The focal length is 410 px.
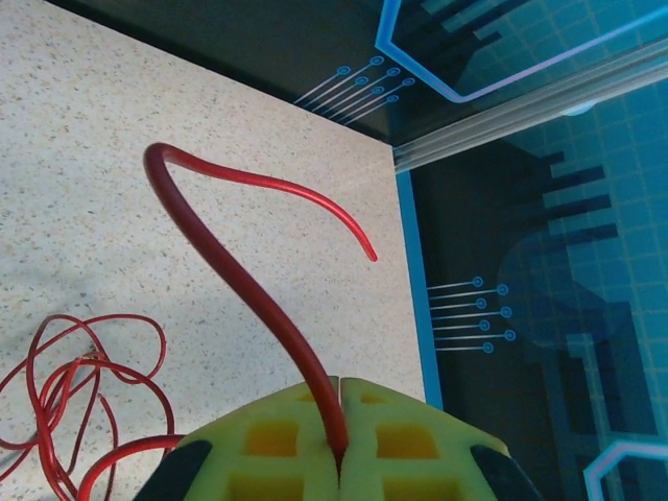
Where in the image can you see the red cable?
(242, 284)

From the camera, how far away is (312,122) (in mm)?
583

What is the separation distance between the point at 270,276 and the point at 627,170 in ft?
1.66

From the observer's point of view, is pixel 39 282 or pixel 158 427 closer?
pixel 39 282

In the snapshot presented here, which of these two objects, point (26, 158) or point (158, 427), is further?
point (158, 427)

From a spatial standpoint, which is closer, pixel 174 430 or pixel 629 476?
pixel 174 430

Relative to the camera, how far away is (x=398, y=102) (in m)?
0.61

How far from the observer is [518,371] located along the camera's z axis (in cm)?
63.8

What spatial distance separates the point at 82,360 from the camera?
0.31 m

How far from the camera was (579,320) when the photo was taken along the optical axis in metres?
0.58

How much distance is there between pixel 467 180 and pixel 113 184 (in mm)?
559

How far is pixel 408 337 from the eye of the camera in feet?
2.17

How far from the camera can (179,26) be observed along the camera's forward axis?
40.3 cm

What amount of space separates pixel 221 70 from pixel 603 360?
63.5 centimetres

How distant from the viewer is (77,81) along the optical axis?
1.155 feet

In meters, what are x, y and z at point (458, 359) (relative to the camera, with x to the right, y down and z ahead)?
(0.217, 0.191, 0.704)

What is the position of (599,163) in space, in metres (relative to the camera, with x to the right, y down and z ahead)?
(0.381, -0.124, 0.577)

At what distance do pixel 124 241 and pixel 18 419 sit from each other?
15.1cm
